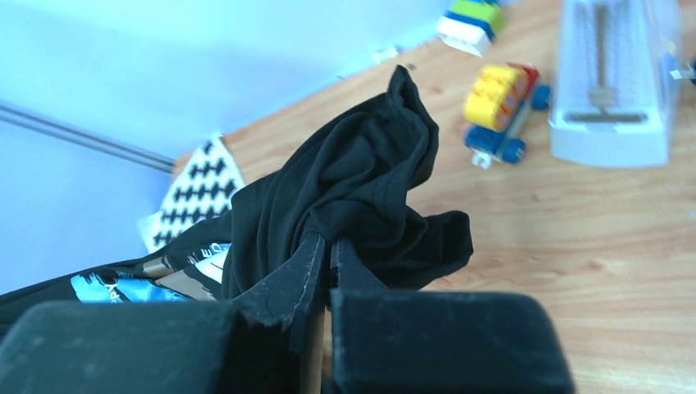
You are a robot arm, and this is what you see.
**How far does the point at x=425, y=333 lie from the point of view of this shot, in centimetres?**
3.2 cm

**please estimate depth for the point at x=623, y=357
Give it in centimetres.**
29.4 cm

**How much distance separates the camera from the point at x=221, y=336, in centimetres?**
3.4 cm

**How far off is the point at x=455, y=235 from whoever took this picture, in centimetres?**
18.8 cm

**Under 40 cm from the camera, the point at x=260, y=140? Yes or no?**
no

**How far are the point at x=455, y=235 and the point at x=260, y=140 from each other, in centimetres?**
57.2 cm

